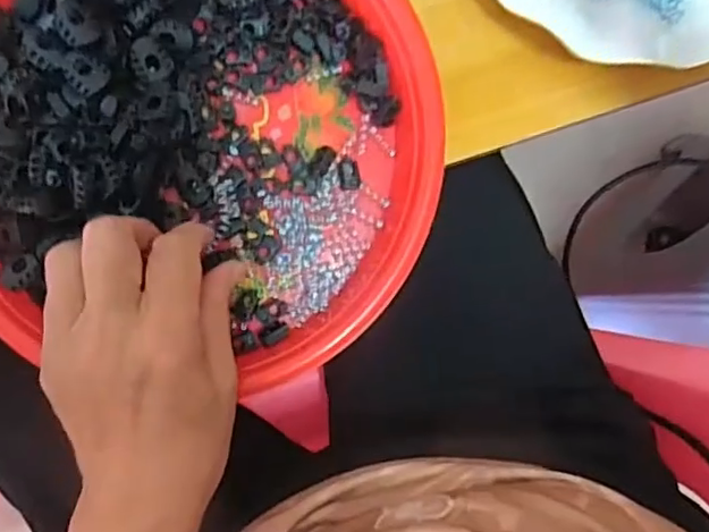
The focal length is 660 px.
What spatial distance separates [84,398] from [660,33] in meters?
0.312

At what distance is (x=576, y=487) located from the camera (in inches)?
13.37

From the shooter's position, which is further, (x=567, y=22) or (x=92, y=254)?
(x=567, y=22)

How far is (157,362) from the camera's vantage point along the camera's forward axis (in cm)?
24.0

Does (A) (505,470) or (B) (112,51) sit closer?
(B) (112,51)

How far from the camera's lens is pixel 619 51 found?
13.47 inches

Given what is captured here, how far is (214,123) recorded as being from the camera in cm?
32.6

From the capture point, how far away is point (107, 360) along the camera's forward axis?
23.7 centimetres

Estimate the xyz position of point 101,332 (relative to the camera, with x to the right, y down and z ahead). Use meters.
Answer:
(-0.097, 0.026, 0.240)

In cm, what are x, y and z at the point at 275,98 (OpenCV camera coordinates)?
(-4.2, -8.2, 33.3)

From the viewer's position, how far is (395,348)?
1.667 feet

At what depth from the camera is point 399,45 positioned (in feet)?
1.058

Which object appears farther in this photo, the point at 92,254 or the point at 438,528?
the point at 438,528

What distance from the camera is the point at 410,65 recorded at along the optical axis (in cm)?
32.2

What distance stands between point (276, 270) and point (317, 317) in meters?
0.030

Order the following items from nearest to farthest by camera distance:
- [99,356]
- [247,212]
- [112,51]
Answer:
[99,356], [112,51], [247,212]

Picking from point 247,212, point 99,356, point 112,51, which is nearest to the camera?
point 99,356

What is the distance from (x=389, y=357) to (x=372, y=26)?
0.257 meters

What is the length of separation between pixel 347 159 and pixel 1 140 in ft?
0.536

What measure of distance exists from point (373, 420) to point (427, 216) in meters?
0.236

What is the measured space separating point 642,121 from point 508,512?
2.263ft

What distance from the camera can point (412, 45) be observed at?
32.0cm

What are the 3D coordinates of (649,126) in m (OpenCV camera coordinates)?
(0.353, -0.167, 0.884)
